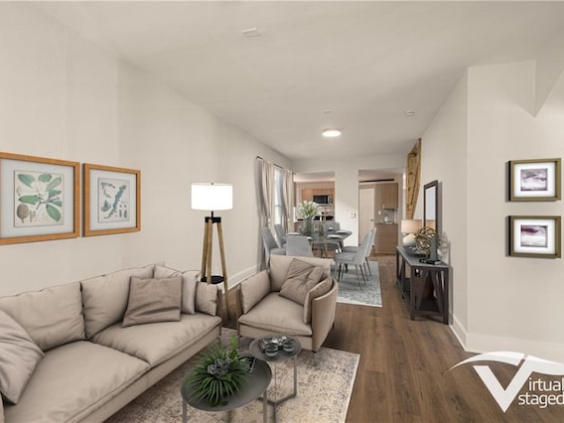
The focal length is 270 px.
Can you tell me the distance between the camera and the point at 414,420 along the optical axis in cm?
173

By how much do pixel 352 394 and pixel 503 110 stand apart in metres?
2.78

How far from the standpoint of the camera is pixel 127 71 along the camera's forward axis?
2665mm

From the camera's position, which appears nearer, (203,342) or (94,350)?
(94,350)

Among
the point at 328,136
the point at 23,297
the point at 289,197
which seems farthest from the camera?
the point at 289,197

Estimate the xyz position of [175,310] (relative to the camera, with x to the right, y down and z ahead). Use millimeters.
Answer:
(-875, 812, 2261)

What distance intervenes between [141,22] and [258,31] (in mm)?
880

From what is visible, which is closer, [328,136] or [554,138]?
[554,138]

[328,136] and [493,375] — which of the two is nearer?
[493,375]

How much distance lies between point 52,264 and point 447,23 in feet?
11.4

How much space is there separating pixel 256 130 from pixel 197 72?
2142 mm

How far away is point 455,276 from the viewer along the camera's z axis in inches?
115

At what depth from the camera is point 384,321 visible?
323cm

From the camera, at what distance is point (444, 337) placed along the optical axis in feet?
9.21

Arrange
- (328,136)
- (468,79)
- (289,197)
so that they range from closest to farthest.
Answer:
(468,79) < (328,136) < (289,197)

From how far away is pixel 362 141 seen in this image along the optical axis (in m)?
5.61

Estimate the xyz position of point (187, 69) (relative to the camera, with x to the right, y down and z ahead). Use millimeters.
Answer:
(-946, -1428, 2751)

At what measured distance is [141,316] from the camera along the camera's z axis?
2.15 m

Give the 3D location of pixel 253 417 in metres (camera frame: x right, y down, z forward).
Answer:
(-0.18, 1.34, 1.77)

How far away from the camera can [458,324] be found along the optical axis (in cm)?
279

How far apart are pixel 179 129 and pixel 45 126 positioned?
145cm

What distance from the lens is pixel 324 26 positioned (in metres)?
2.08

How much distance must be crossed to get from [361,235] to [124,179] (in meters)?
7.58
